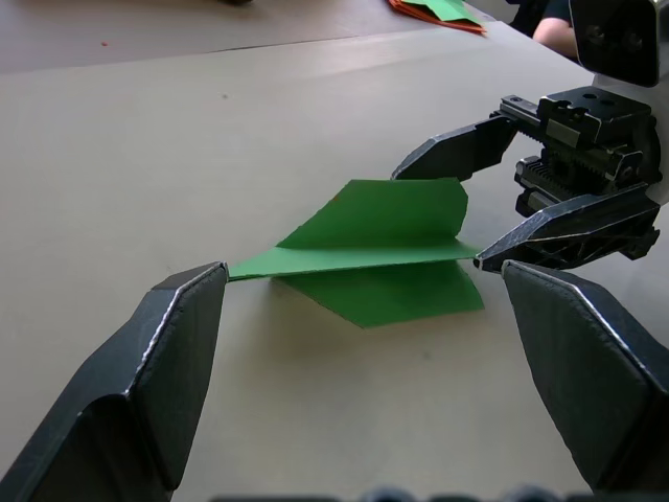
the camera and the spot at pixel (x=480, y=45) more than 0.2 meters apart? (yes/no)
Yes.

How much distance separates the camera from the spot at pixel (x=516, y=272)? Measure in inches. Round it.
Roughly 4 inches.

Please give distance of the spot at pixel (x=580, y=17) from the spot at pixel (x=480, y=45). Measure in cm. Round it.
Roughly 39 centimeters.

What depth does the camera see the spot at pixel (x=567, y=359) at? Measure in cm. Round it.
Roughly 8 centimeters.

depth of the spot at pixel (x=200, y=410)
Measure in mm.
Roughly 80 millimeters.

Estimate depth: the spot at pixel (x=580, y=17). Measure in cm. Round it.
Roughly 17 centimeters.

